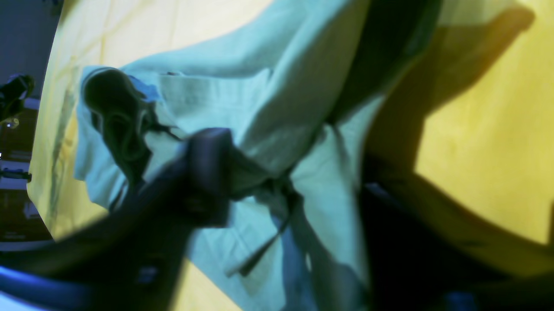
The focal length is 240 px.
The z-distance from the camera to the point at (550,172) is 6 cm.
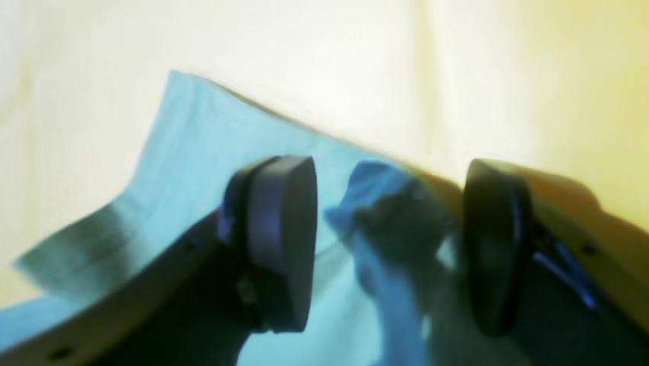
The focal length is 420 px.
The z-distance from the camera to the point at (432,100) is 13 cm.
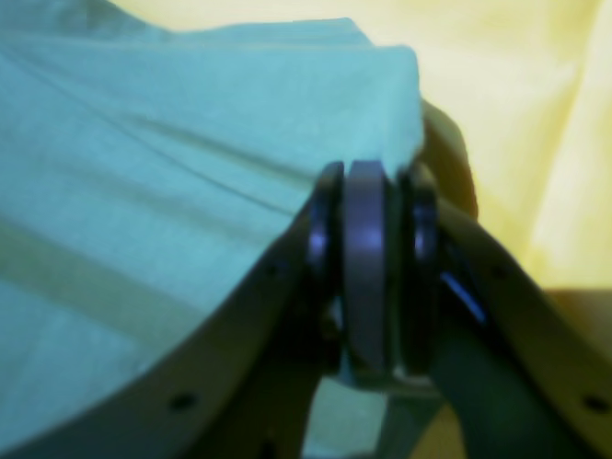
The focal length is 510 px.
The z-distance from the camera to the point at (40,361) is 18 cm.
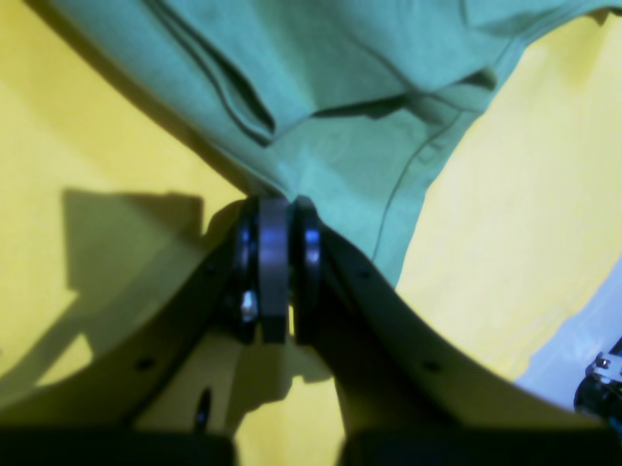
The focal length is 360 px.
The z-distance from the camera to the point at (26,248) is 10 cm.
